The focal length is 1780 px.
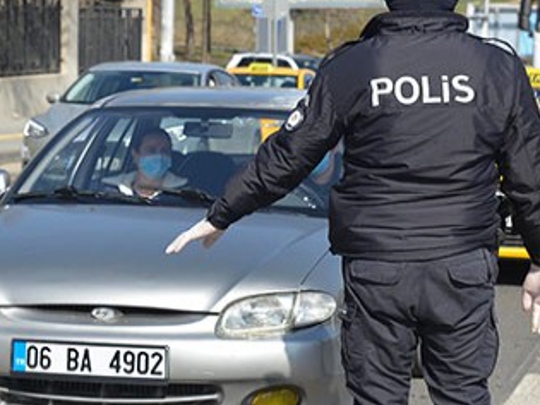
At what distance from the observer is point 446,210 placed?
482cm

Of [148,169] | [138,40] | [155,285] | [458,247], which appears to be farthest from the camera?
[138,40]

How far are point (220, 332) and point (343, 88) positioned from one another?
4.84ft

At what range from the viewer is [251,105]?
8003 mm

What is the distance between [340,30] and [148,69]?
5843 cm

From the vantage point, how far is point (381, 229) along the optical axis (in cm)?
481

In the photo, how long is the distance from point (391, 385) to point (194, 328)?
1332mm

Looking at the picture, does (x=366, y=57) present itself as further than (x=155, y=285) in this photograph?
No

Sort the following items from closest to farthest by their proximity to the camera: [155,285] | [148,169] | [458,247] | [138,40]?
[458,247] → [155,285] → [148,169] → [138,40]

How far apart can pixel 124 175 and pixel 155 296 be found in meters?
1.67

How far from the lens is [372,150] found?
486 centimetres

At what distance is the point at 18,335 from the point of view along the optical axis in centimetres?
610

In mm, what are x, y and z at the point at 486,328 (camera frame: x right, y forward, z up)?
(593, 4924, -346)

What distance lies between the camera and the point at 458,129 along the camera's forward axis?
4.82m

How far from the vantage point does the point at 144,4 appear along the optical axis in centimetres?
4441

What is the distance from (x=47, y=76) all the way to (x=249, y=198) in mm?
34096

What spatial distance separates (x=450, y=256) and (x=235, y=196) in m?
0.73

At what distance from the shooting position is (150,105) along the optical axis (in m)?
8.09

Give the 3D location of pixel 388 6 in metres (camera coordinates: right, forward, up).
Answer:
(0.32, 4.88, 0.54)

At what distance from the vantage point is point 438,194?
4.83m

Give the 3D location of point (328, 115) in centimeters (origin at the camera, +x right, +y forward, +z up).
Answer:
(16, 494, 24)

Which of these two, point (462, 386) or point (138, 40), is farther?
point (138, 40)

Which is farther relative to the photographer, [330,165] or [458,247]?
[330,165]
